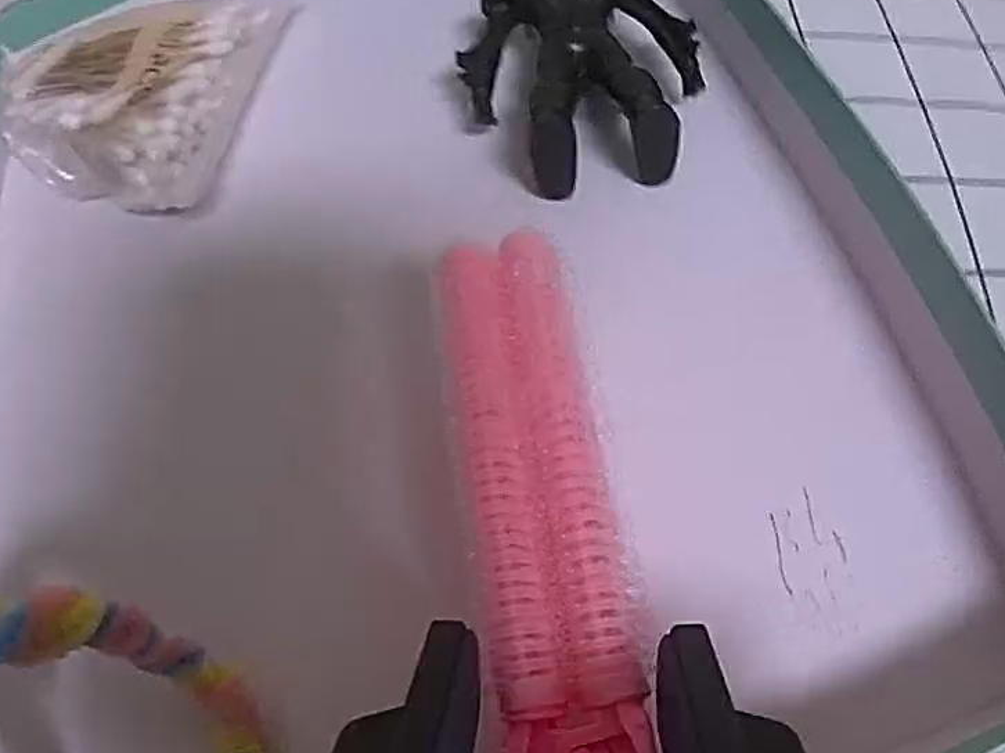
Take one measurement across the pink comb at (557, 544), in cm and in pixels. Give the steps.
Actual size ≈ 2.1 cm
Edge pixels: (479, 552), (618, 539)
Size in pixels = √((618 - 479)² + (552 - 539)²) = 140 px
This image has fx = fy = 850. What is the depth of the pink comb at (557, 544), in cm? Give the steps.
Depth = focal length × actual size / size in pixels = 850 × 2.1 / 140 = 12.8 cm
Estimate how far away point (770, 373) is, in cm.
17.0
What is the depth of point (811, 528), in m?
0.155
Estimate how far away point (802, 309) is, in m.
0.176
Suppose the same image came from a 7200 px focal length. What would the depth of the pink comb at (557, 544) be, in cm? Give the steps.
Depth = focal length × actual size / size in pixels = 7200 × 2.1 / 140 = 108.0 cm
